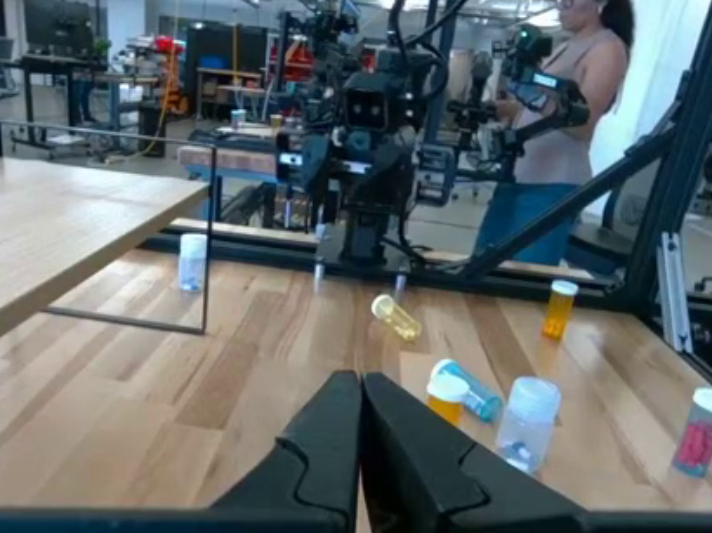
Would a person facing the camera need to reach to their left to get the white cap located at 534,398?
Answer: yes
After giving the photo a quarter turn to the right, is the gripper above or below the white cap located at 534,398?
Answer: above
